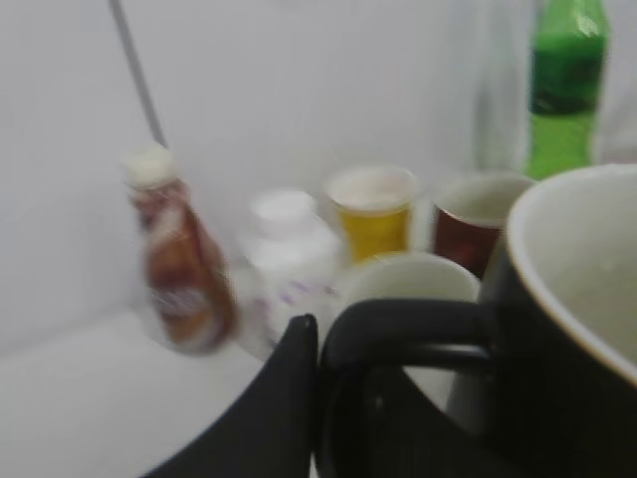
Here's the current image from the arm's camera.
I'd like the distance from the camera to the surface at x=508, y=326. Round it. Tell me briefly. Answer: Seen from the camera, the surface at x=508, y=326 lies at a depth of 8 centimetres.
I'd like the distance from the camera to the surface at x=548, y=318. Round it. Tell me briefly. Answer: Seen from the camera, the surface at x=548, y=318 lies at a depth of 8 centimetres.
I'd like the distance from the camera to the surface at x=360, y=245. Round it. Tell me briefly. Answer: Seen from the camera, the surface at x=360, y=245 lies at a depth of 40 centimetres.
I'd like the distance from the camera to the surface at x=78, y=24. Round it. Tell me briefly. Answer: Seen from the camera, the surface at x=78, y=24 lies at a depth of 36 centimetres.
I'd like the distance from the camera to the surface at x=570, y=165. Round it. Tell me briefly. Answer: Seen from the camera, the surface at x=570, y=165 lies at a depth of 45 centimetres.
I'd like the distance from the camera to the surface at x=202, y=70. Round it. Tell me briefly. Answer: Seen from the camera, the surface at x=202, y=70 lies at a depth of 40 centimetres.
